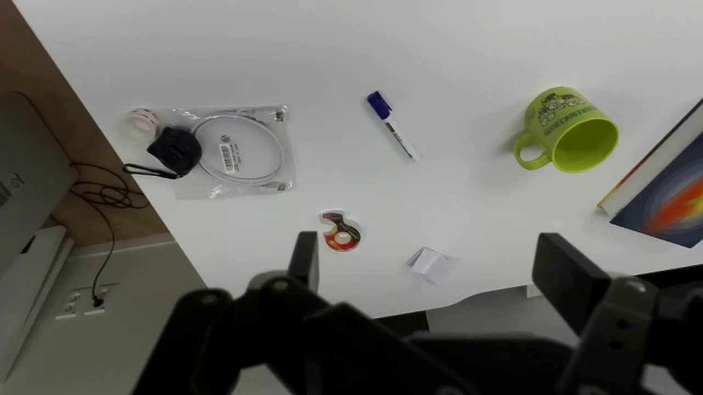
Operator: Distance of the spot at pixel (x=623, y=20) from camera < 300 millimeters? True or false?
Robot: false
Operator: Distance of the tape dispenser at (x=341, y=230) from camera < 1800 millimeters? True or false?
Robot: true
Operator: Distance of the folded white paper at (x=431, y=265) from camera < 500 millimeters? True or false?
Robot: false
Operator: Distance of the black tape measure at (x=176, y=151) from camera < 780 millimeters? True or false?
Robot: true
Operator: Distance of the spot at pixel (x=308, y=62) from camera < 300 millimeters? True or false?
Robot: false
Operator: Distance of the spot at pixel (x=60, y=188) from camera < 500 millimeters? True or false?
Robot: false
